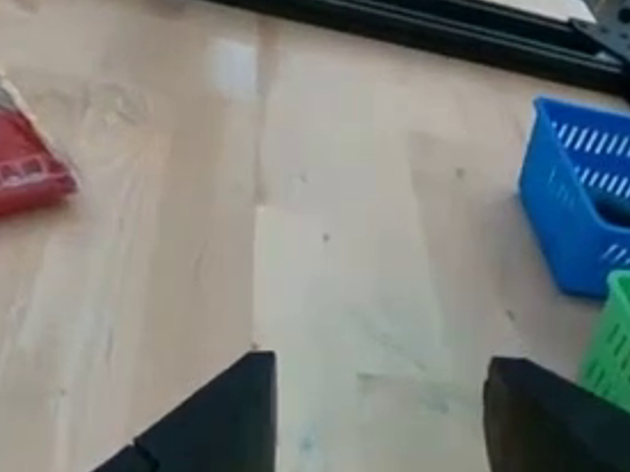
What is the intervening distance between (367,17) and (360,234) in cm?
22.1

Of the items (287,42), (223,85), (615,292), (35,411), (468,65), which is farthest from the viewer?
(468,65)

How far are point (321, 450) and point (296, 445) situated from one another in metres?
0.010

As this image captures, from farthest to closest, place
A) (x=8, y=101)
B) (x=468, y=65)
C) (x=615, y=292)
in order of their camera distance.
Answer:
(x=468, y=65)
(x=8, y=101)
(x=615, y=292)

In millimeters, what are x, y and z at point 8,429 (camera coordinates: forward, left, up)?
(258, 108, -68)

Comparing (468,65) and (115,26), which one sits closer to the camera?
(115,26)

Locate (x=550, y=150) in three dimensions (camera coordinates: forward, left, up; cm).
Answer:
(40.9, -12.9, 4.7)

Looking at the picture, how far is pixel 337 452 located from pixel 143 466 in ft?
0.754

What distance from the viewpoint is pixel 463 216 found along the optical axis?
0.423 m

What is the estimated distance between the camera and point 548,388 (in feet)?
0.298

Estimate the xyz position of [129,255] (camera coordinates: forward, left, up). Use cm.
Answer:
(33.3, 8.4, -0.9)

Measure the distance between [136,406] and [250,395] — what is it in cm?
20.5

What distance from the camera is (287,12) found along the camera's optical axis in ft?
1.748

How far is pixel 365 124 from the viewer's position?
46.5 cm

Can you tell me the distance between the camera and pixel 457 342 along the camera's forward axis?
349 mm

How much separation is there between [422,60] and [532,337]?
0.841 ft

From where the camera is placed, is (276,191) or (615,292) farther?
(276,191)

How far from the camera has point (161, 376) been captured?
0.291 metres

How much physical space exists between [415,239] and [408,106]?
0.435ft

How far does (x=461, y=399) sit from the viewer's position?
1.067 ft

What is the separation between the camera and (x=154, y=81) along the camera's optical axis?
43.6cm

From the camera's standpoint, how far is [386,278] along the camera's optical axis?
0.369 metres
